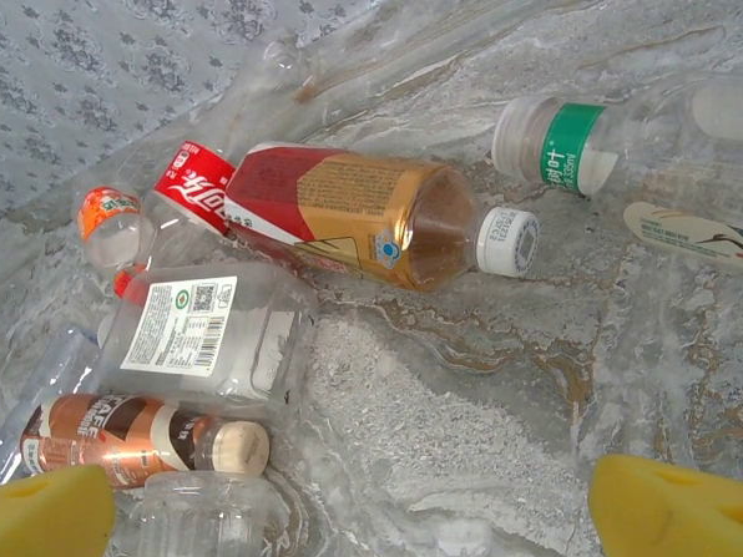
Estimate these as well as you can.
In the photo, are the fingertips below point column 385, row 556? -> No.
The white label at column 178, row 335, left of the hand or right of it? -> Should be left.
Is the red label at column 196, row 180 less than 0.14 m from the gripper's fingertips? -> no
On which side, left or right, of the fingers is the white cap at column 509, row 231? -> Confirmed: right.
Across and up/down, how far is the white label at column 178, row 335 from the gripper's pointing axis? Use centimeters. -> Move the gripper 10.1 cm to the left and 7.3 cm down.
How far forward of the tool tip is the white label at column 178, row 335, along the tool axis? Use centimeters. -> Roughly 18.6 cm.
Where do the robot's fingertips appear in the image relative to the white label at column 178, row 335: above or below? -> In the image, the robot's fingertips are below the white label at column 178, row 335.
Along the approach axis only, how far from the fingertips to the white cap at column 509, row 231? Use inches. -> 5.2 in along the approach axis.
